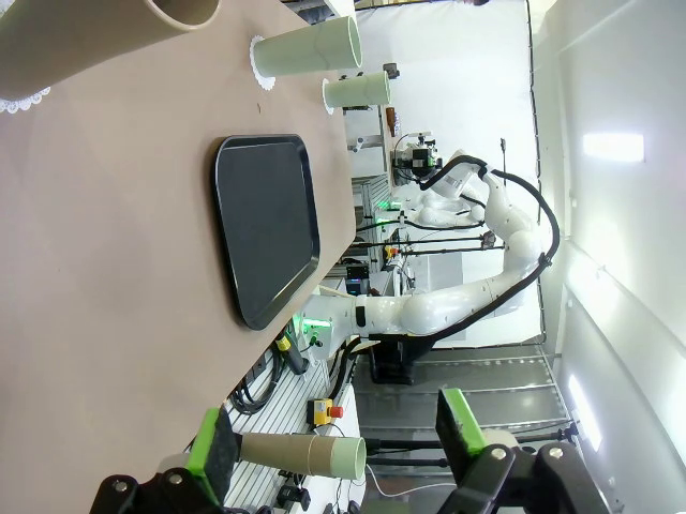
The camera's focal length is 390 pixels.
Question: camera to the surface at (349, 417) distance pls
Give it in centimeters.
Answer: 133.1 centimeters

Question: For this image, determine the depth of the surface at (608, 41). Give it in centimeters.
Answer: 205.7 centimeters

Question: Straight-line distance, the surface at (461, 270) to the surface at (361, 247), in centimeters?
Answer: 76.4 centimeters

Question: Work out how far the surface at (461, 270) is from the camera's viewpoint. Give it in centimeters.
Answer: 276.6 centimeters

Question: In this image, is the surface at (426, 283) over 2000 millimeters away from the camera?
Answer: yes

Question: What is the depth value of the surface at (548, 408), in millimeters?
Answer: 3408 millimeters

